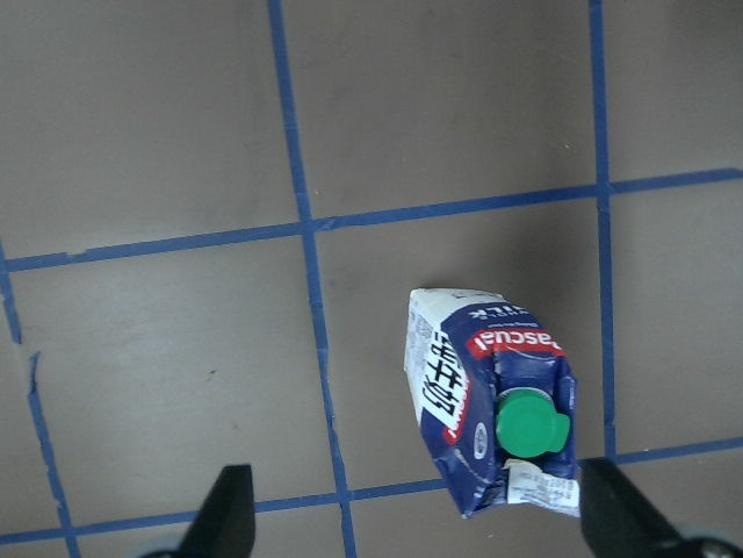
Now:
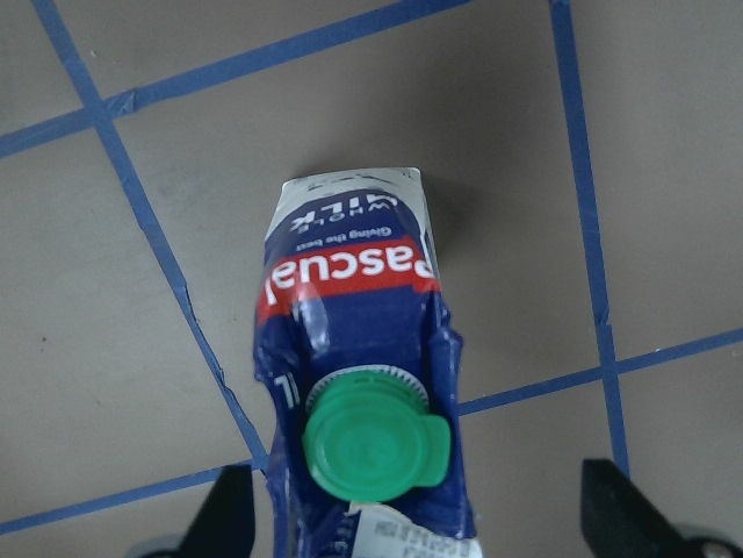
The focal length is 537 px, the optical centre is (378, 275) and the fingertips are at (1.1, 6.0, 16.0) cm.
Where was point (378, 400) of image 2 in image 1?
[537, 402]
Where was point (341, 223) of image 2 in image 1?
[508, 318]
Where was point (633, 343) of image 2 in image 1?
[629, 442]
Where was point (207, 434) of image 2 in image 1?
[305, 467]
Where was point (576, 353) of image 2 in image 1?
[589, 444]
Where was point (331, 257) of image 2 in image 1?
[510, 332]
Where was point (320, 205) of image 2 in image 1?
[484, 307]
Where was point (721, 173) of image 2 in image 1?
[695, 331]
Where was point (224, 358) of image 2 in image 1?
[337, 408]
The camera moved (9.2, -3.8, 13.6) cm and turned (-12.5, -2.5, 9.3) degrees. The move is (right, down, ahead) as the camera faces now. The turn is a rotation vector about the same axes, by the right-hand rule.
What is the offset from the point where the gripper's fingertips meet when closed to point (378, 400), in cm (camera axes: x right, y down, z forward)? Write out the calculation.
Same point in image 1: (537, 402)
Lens distortion: small
With the camera's turn undone = (537, 402) rotated by (12.5, 2.5, -9.3) degrees = (568, 255)
Disparity in x = 568 − 378 = 190 px
Pixels from centre = 568 − 378 = 190 px
Depth = (focal length × move right − pixels from centre × move ahead) / disparity = (537 × 9.2 − 190 × 13.6) / 190 = (4940.4 − 2584) / 190 = 2356.4 / 190 = 12.4 cm
Right of the camera = (x − centre x) × depth / focal length = (378 − 378) × 12.4 / 537 = 0.0 cm
Down from the camera = (y − centre y) × depth / focal length = (400 − 275) × 12.4 / 537 = 2.9 cm
Offset = (right, down, depth) − fingertips = (0.0, 2.9, 12.4) − (1.1, 6.0, 16.0) = (-1.1, -3.1, -3.6) cm
Would the fingertips close on that exact spot? no
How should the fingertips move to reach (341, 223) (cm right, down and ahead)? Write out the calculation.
Same point in image 1: (508, 318)
Lens distortion: small
With the camera's turn undone = (508, 318) rotated by (12.5, 2.5, -9.3) degrees = (530, 176)
Disparity in x = 530 − 341 = 189 px
Pixels from centre = 530 − 378 = 152 px
Depth = (focal length × move right − pixels from centre × move ahead) / disparity = (537 × 9.2 − 152 × 13.6) / 189 = (4940.4 − 2067.2) / 189 = 2873.2 / 189 = 15.2 cm
Right of the camera = (x − centre x) × depth / focal length = (341 − 378) × 15.2 / 537 = -1.0 cm
Down from the camera = (y − centre y) × depth / focal length = (223 − 275) × 15.2 / 537 = -1.5 cm
Offset = (right, down, depth) − fingertips = (-1.0, -1.5, 15.2) − (1.1, 6.0, 16.0) = (-2.1, -7.5, -0.8) cm
Would the fingertips close on that exact spot? no
